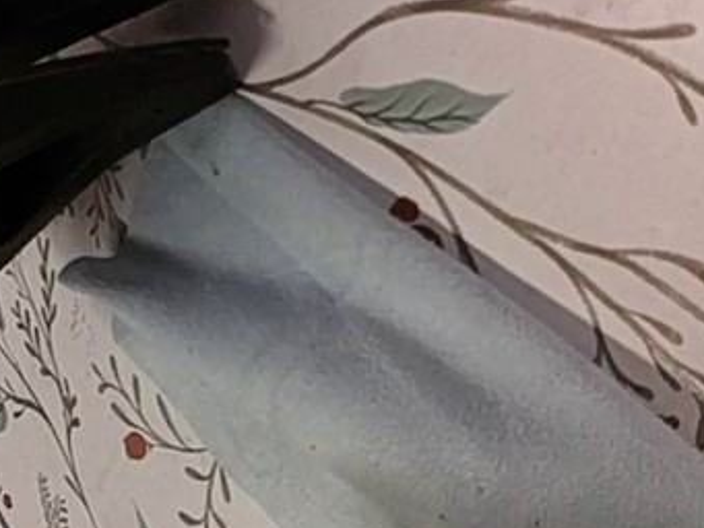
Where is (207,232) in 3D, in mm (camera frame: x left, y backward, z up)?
(28, -135, 6)

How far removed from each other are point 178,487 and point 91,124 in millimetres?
84

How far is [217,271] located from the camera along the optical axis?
0.134 metres

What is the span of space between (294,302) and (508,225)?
43 millimetres

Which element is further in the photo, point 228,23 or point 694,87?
point 228,23

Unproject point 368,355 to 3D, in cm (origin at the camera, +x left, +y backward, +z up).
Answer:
(-0.3, -11.1, -1.5)

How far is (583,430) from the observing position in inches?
3.51

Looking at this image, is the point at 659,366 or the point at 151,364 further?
the point at 151,364

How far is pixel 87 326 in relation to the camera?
6.73 inches

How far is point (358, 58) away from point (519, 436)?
0.206 ft

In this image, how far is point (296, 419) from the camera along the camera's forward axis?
0.119 meters

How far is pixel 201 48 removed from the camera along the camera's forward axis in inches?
4.64

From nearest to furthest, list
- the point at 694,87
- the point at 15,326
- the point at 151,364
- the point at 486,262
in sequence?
the point at 694,87 < the point at 486,262 < the point at 151,364 < the point at 15,326

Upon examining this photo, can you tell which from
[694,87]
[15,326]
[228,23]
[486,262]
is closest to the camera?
[694,87]

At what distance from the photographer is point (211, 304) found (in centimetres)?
13.2

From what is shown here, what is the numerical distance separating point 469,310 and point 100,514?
13.1 cm

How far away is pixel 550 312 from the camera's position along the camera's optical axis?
0.092m

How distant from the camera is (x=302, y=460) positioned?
4.78 inches

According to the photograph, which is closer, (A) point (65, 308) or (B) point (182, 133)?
(B) point (182, 133)

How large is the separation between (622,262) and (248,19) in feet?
0.266

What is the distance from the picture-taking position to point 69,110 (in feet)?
0.348

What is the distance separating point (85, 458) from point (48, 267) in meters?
0.054

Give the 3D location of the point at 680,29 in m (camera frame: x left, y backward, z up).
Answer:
(-0.040, -0.077, 0.029)
